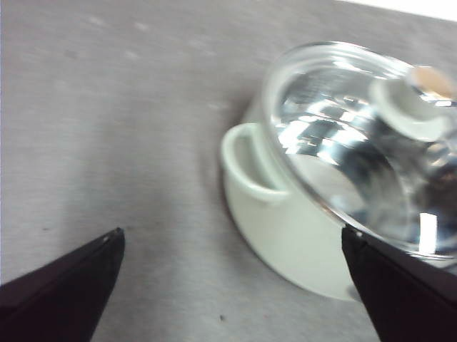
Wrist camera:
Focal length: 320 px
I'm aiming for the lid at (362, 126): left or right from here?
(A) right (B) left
(A) right
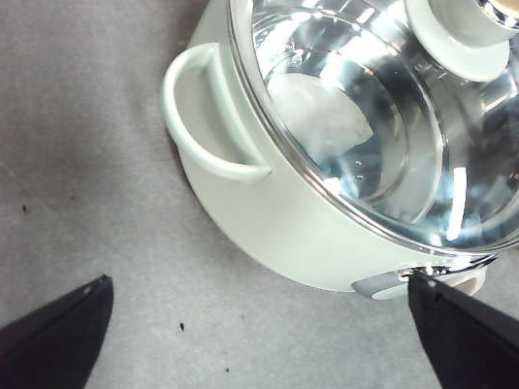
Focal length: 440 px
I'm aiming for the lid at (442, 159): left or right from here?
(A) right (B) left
(A) right
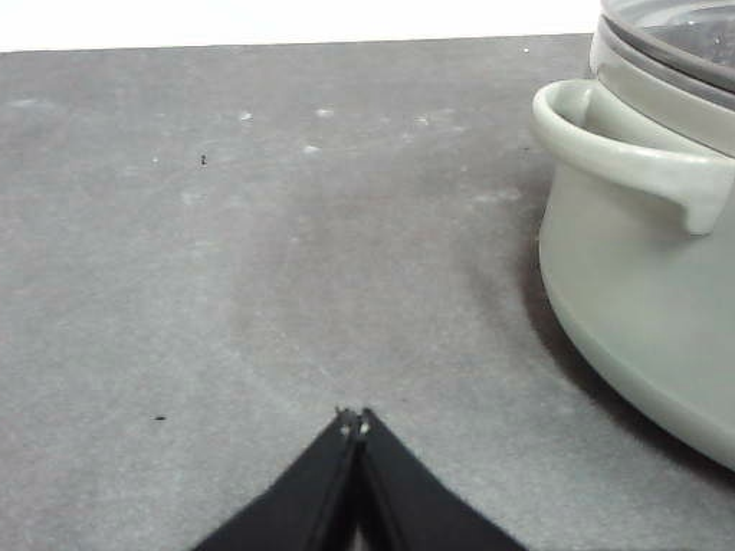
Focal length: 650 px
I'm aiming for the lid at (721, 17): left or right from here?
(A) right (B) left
(A) right
